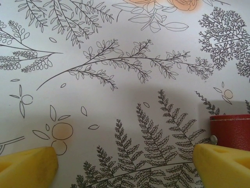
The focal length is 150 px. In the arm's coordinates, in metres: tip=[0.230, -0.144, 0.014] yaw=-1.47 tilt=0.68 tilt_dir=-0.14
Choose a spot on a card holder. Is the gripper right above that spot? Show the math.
Card holder: at (231, 131)
Going straight down, the gripper lands at: (127, 148)
Offset right in the image ≈ 0.062 m
Offset up in the image ≈ 0.010 m
Image right, in the arm's axes = (cos(yaw), sin(yaw)) = (cos(-1.47), sin(-1.47)) = (0.101, -0.995)
Image up, in the arm's axes = (-sin(yaw), cos(yaw)) = (0.995, 0.101)
Move = offset right * image right + offset up * image up = 0.062 * (0.101, -0.995) + 0.010 * (0.995, 0.101) = (0.016, -0.061) m
New position = tip + move = (0.230, -0.144) + (0.016, -0.061) = (0.246, -0.205) m
Length of the move = sqrt(0.016^2 + (-0.061)^2) = 0.063 m
Lined up (within 0.02 m)? 0.063 >= 0.02, so no
